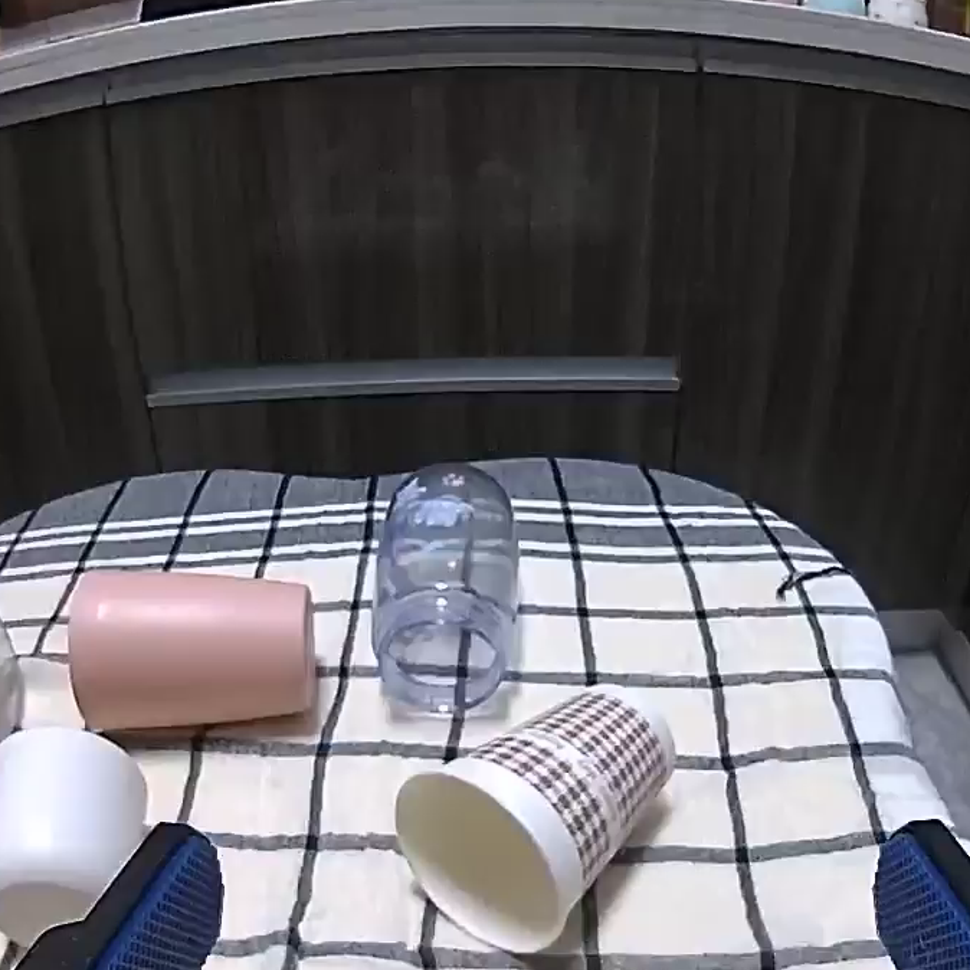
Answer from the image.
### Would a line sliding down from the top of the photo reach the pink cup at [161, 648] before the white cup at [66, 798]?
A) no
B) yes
B

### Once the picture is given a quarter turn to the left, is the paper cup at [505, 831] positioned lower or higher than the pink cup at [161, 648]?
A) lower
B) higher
B

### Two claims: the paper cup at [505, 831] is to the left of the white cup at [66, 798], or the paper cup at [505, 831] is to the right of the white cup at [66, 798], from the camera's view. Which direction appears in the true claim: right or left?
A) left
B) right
B

